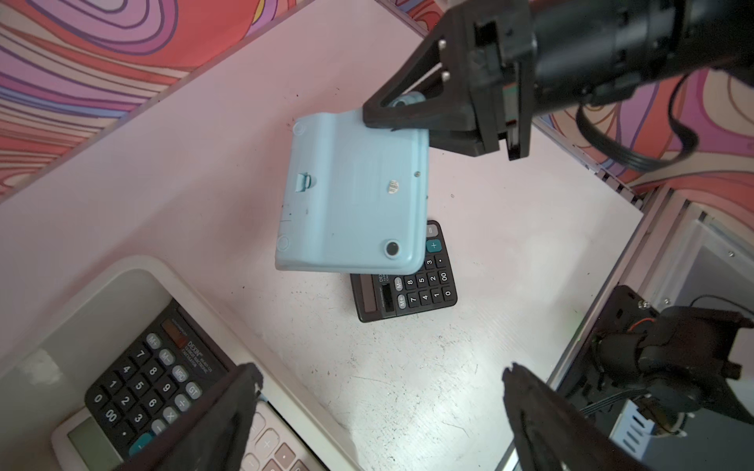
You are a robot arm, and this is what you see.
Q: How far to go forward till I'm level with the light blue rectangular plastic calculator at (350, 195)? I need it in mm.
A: Roughly 108mm.
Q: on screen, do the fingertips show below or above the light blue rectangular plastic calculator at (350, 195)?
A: Below.
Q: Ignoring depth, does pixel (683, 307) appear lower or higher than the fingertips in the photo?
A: Higher.
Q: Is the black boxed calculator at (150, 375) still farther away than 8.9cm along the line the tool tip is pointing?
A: Yep.
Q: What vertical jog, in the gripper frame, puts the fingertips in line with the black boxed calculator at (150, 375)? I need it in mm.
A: Down 150mm.
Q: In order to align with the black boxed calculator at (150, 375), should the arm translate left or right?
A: Left.
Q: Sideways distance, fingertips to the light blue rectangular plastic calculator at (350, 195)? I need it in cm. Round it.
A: Left 2cm.
